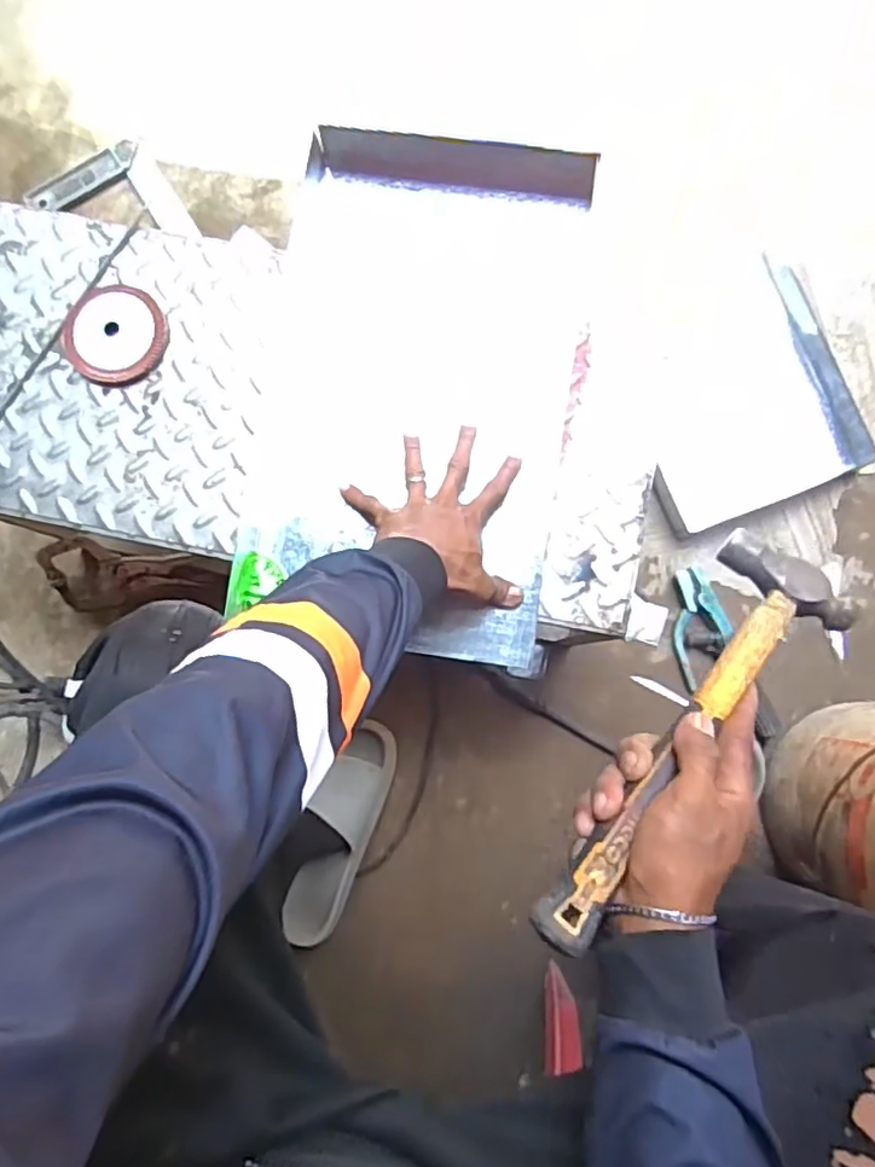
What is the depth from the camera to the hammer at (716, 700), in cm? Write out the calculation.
Edges: (787, 553), (578, 957)
Actual span across the line of sight: about 28.4 cm
Span in the image = sqrt((787 - 578)^2 + (957 - 553)^2) = 455 px
Focal length: about 690 px
Depth = focal length * actual span / span in the image = 690 * 28.4 / 455 = 43.1 cm
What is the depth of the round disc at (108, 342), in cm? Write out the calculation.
Edges: (61, 335), (169, 335)
Actual span across the line of sight: about 10.2 cm
Span in the image = 169 - 61 = 108 px
Depth = focal length * actual span / span in the image = 690 * 10.2 / 108 = 65.2 cm
